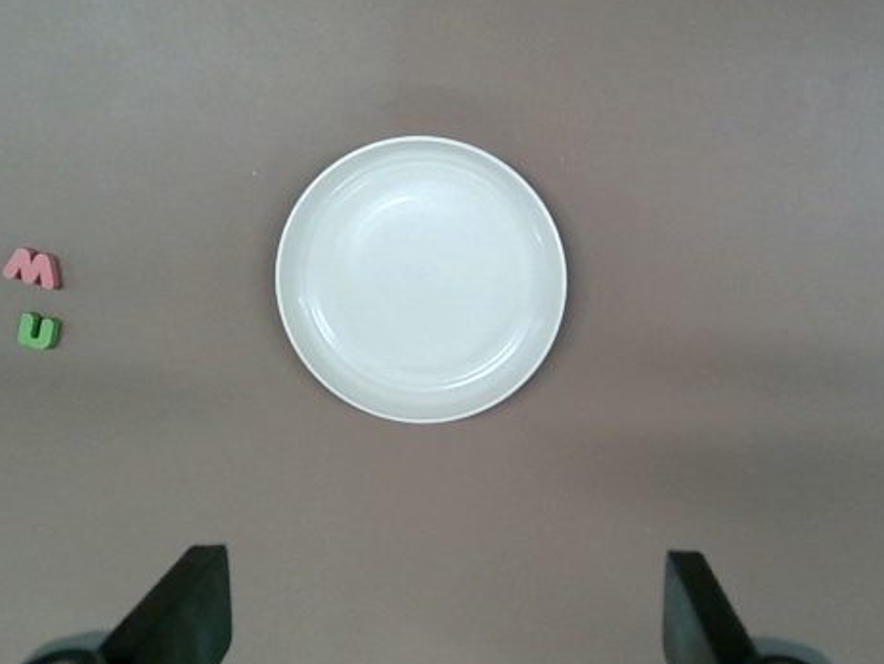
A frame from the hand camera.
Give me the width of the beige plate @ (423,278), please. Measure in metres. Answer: Roughly 0.200 metres.
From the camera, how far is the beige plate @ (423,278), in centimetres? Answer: Roughly 52.6 centimetres.
